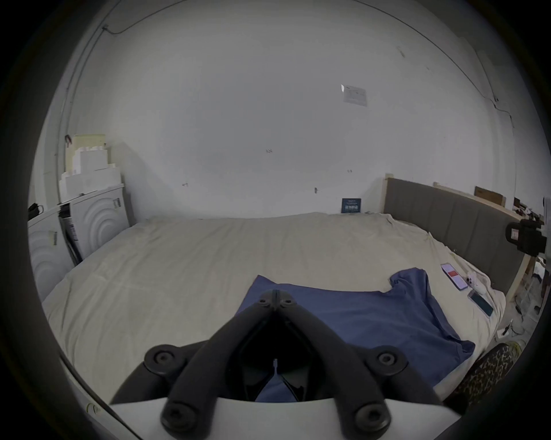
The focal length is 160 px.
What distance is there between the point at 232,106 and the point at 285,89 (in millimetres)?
397

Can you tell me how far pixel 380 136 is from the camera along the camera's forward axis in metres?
1.036

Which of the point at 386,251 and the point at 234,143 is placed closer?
the point at 386,251

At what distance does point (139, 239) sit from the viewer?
2.378ft

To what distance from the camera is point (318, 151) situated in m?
1.070

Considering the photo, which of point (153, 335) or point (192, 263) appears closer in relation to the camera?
point (153, 335)

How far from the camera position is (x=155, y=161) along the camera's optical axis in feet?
3.303

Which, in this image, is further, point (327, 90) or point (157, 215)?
point (157, 215)

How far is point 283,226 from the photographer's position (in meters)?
0.933

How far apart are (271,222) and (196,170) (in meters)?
0.674

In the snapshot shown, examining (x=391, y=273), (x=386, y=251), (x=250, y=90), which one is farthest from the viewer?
(x=250, y=90)

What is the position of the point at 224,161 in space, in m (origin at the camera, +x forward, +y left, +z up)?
(1.059, 0.361, 0.414)

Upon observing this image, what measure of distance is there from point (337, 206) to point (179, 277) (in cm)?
113.4

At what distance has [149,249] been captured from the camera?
0.638 meters

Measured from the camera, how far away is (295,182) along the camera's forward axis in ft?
3.724

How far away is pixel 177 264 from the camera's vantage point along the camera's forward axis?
551mm

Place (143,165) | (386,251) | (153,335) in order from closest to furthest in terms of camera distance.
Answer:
(153,335) → (386,251) → (143,165)

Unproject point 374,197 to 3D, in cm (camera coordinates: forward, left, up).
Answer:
(120.3, -82.5, 19.2)

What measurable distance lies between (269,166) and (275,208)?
0.309 m

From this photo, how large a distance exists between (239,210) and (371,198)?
1074mm

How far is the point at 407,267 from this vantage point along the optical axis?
0.482 m

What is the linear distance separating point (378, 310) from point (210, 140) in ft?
4.214

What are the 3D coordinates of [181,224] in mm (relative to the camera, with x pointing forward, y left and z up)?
(974, 631, -27)
